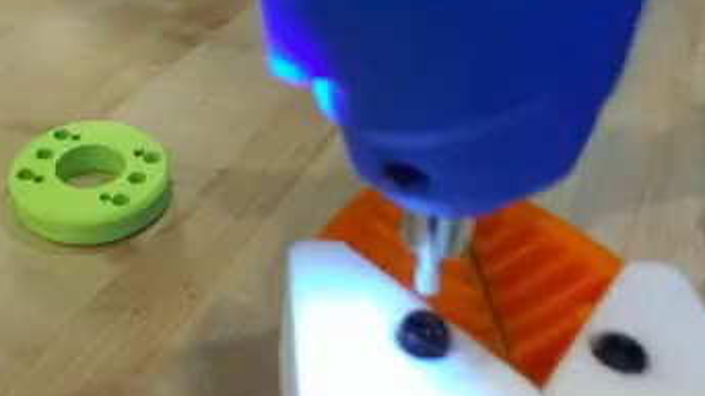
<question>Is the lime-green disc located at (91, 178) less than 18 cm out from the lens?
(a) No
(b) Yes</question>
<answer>(a) No</answer>
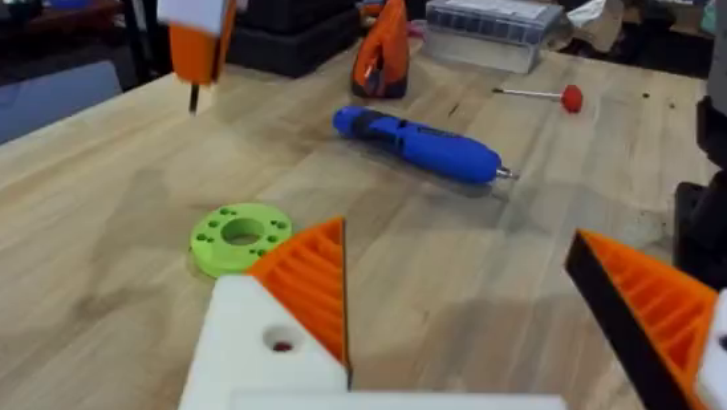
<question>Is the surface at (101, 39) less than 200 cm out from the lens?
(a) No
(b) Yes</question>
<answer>(b) Yes</answer>
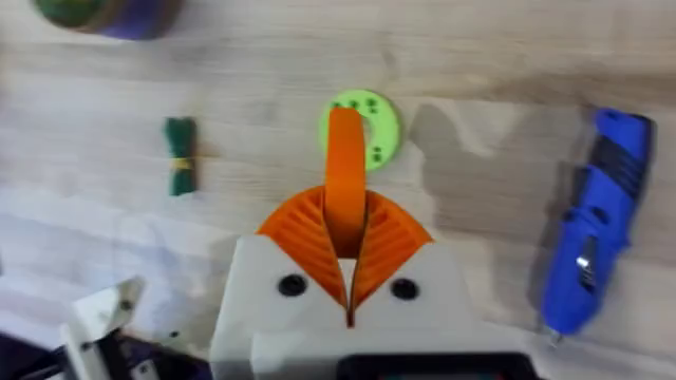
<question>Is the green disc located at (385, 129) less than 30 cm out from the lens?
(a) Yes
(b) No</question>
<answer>(b) No</answer>
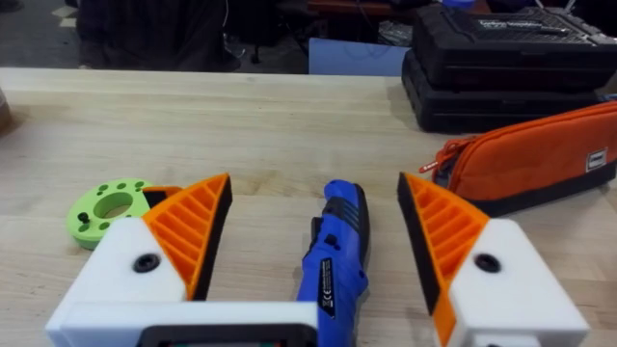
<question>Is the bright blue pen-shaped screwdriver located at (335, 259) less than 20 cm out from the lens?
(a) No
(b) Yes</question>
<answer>(a) No</answer>
